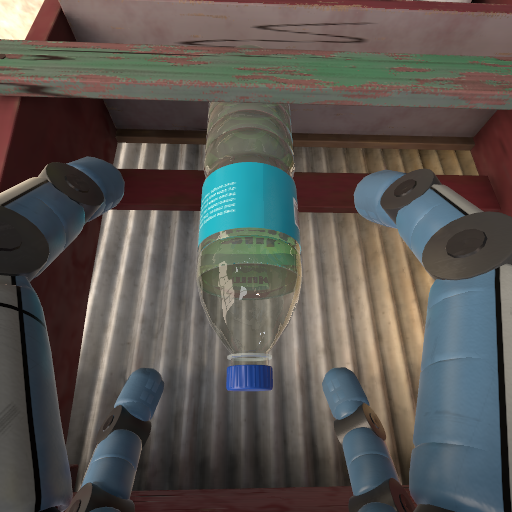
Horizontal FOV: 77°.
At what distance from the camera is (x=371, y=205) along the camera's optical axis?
105mm

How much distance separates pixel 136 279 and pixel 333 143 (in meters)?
0.330

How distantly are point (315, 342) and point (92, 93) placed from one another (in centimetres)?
34.3

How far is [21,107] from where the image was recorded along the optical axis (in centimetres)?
24.8

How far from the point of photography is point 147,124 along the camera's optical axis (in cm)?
42.5

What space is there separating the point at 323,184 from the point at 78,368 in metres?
0.368

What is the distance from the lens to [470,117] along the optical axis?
0.420m

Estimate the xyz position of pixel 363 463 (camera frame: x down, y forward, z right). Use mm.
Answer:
(79, 121, 41)

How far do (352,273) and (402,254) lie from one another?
0.251ft

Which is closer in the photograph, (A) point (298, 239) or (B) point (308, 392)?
(A) point (298, 239)

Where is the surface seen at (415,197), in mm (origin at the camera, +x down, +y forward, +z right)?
(-16, 86, 43)

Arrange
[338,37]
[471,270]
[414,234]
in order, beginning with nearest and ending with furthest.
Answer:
[471,270] < [414,234] < [338,37]

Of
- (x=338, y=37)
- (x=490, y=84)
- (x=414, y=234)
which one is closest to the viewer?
(x=414, y=234)

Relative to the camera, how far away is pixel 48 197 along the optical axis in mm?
75

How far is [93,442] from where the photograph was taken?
337 mm

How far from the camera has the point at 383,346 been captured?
408 mm

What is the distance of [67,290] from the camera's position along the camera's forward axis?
316 mm

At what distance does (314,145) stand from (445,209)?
0.400 metres

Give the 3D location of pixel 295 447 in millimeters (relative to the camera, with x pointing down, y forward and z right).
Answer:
(210, 349, 43)

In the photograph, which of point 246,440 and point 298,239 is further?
point 246,440

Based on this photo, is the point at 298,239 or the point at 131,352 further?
the point at 131,352

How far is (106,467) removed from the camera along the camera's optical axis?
116 mm

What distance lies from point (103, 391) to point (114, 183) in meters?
0.333
